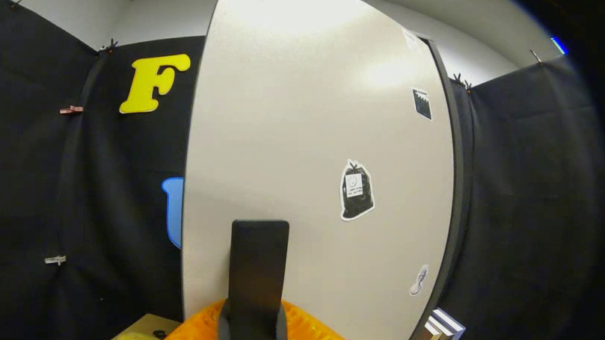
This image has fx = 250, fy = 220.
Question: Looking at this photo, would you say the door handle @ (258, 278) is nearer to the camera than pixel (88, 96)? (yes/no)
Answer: yes

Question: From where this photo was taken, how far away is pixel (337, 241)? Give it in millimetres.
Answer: about 167 mm

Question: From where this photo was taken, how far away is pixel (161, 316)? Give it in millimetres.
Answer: about 634 mm

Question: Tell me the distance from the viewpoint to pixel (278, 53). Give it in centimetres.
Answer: about 16.7 cm

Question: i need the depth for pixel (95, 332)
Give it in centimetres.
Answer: about 51.7 cm

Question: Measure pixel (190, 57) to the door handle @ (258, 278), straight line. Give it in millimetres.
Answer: about 1009 mm

